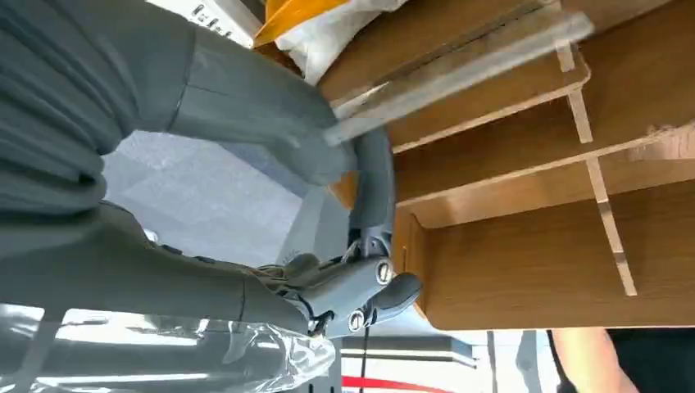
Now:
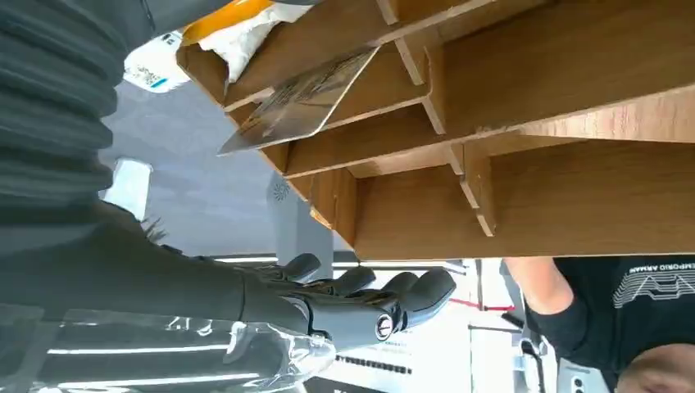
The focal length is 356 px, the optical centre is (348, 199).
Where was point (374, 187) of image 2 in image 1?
[448, 238]
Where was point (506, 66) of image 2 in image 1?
[676, 59]
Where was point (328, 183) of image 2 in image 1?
[397, 231]
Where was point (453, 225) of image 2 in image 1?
[567, 282]
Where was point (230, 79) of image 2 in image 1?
[303, 83]
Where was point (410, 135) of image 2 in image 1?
[535, 151]
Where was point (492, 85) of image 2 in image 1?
[659, 82]
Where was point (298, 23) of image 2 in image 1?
[398, 14]
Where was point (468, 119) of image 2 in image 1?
[630, 124]
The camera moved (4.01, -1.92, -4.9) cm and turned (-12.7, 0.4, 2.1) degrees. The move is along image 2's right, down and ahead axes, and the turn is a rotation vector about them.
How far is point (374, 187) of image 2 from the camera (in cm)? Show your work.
Same point in image 1: (448, 238)
Lens distortion: small
Without the rotation = (448, 238) rotated by (12.7, -0.4, -2.1) degrees = (445, 155)
Parallax in x = 445 - 374 = 71 px
Pixels from centre = 445 - 348 = 97 px
Depth = (focal length * move right - pixels from centre * move ahead) / parallax = (356 * 4.01 - 97 * (-4.9)) / 71 = (1427.56 - (-475.3)) / 71 = 1902.86 / 71 = 26.8 cm
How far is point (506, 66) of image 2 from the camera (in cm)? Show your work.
Same point in image 1: (676, 59)
Lens distortion: small
Without the rotation = (676, 59) rotated by (12.7, -0.4, -2.1) degrees = (706, -55)
Parallax in x = 706 - 506 = 200 px
Pixels from centre = 706 - 348 = 358 px
Depth = (focal length * move right - pixels from centre * move ahead) / parallax = (356 * 4.01 - 358 * (-4.9)) / 200 = (1427.56 - (-1754.2)) / 200 = 3181.76 / 200 = 15.9 cm
